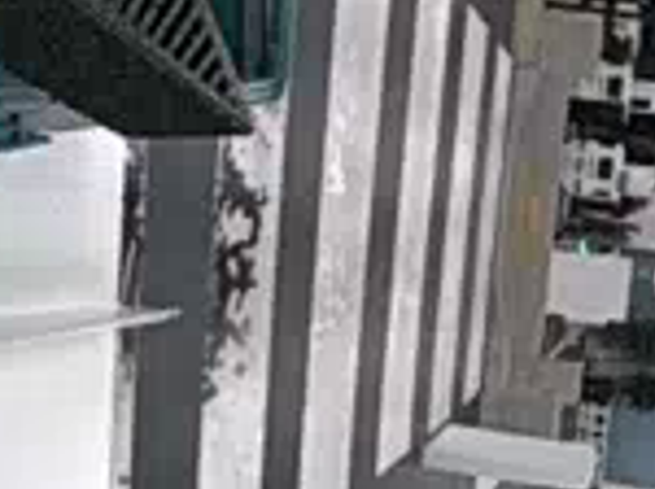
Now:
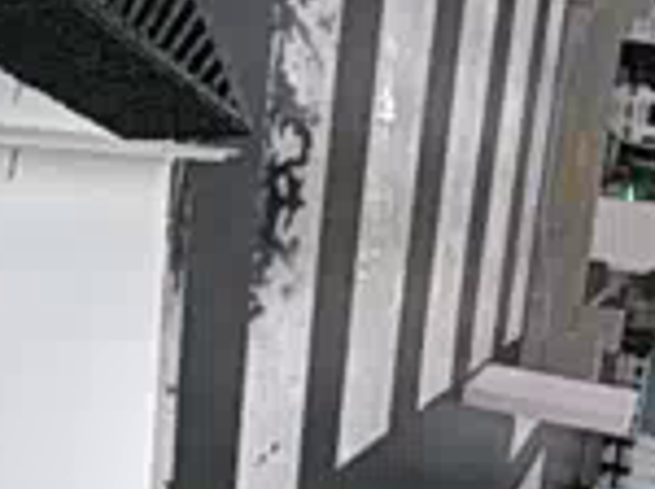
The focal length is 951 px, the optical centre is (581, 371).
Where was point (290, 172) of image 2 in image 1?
[240, 253]
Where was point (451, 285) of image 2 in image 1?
[407, 350]
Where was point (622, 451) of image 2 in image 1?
out of view
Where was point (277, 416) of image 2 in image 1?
out of view
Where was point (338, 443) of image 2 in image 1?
out of view
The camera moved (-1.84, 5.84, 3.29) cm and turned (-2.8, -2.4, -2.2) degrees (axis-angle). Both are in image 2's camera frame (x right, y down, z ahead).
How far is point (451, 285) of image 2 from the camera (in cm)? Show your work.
In image 1: (407, 350)
Lens distortion: small
With the camera's turn undone = (407, 350) rotated by (2.8, 2.4, 2.2) degrees = (449, 298)
Parallax in y = 298 - 285 = 13 px
Pixels from centre = 298 - 371 = -73 px
Depth = (focal length × move down - pixels from centre × move ahead) / parallax = (951 × 5.84 - (-73) × 3.29) / 13 = (5553.84 - (-240.17)) / 13 = 5794.01 / 13 = 445.7 cm
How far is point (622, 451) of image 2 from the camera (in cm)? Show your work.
In image 1: out of view, so can't triangulate
Estimated depth ≈ 1454.0 cm
